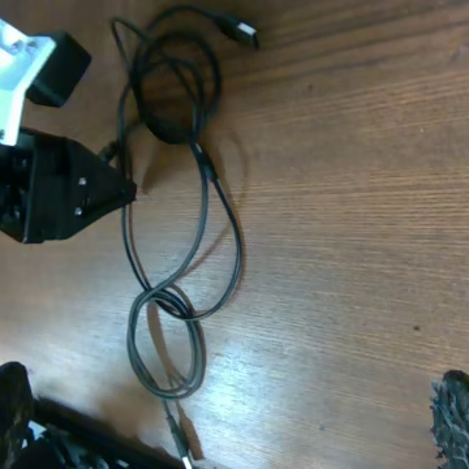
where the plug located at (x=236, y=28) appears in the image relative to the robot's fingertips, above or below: above
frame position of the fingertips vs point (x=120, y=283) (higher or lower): lower
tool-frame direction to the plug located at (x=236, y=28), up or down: up
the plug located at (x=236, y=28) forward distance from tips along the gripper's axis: 22 cm
